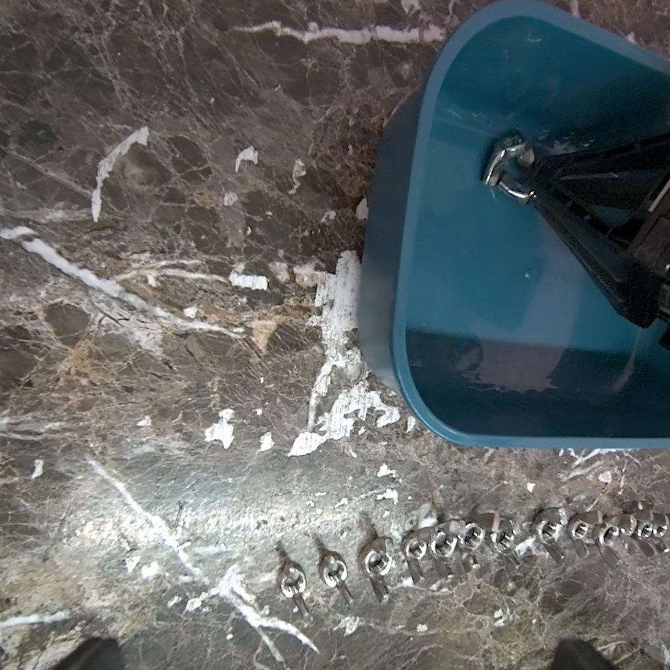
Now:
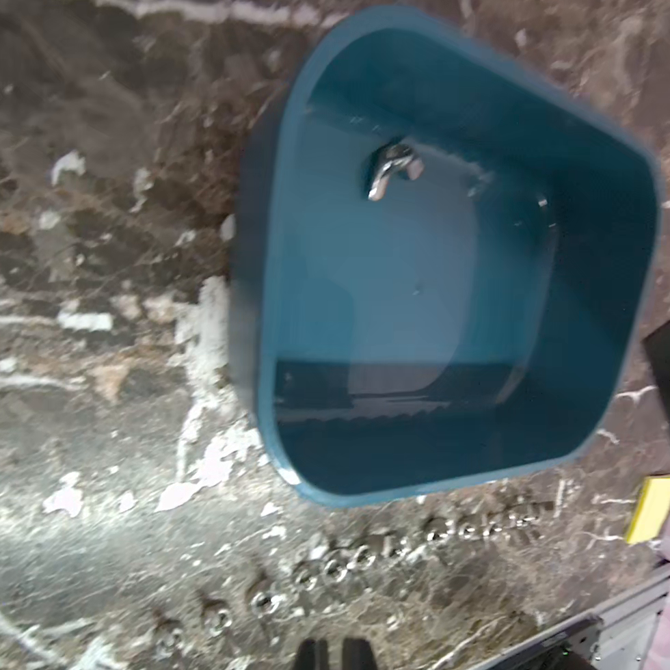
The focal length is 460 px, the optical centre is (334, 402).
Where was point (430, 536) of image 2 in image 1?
[540, 527]
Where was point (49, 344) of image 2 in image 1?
[221, 298]
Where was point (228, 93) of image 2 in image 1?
[368, 98]
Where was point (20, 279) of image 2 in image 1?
[206, 244]
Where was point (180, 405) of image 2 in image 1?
[314, 360]
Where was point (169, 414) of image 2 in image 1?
[305, 368]
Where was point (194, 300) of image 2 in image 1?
[331, 270]
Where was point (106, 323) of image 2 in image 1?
[263, 284]
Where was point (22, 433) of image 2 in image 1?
[195, 370]
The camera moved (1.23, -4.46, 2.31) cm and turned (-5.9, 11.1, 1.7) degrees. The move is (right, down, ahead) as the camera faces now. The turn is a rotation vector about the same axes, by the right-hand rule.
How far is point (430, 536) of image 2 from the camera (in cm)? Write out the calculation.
Same point in image 1: (540, 527)
Lens distortion: small, but non-square pixels can throw off triangulation
Depth by eye: about 32.0 cm
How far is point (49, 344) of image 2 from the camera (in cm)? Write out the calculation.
Same point in image 1: (221, 298)
Lens distortion: small
Corrected for the turn = (221, 298) rotated by (5.9, -11.1, -1.7) degrees = (111, 242)
Parallax in y = 242 - 344 = -102 px
Pixels from centre = 242 - 402 = -160 px
Depth = (focal length * move down - pixels from centre * move ahead) / parallax = (460 * (-4.46) - (-160) * 2.31) / (-102) = (-2051.6 - (-369.6)) / (-102) = -1682 / (-102) = 16.5 cm
